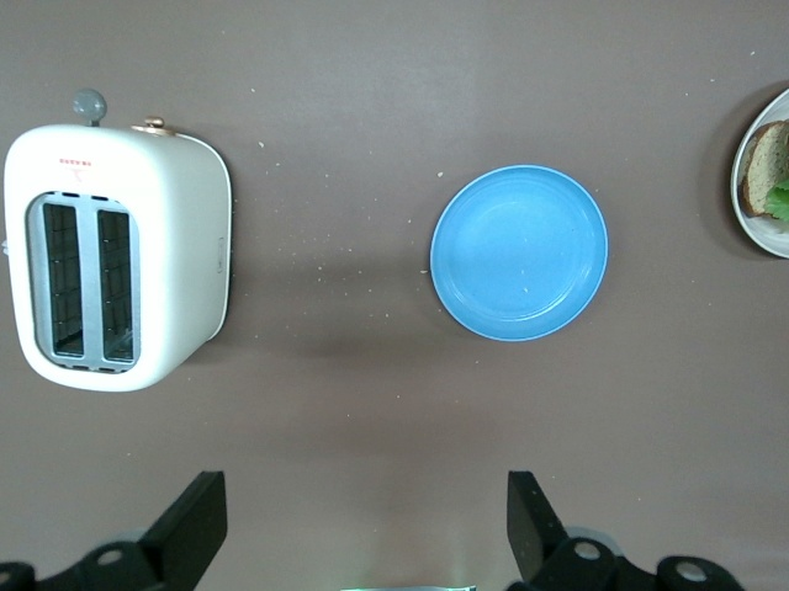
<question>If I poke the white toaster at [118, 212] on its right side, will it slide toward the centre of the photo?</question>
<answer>No</answer>
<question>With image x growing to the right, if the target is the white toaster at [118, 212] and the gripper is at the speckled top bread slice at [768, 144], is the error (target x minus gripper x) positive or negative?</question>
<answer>Negative</answer>
